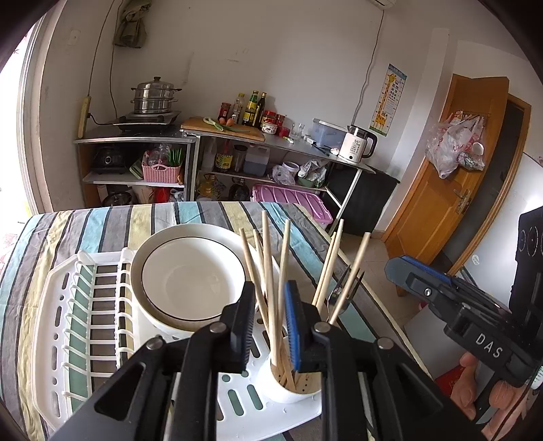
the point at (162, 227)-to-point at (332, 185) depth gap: 123.3 cm
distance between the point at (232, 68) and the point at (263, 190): 91.0 cm
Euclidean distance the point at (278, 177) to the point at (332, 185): 45.7 cm
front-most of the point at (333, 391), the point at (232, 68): the point at (333, 391)
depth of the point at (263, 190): 144.1 cm
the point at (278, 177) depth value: 145.8 cm
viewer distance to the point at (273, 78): 114.2 cm
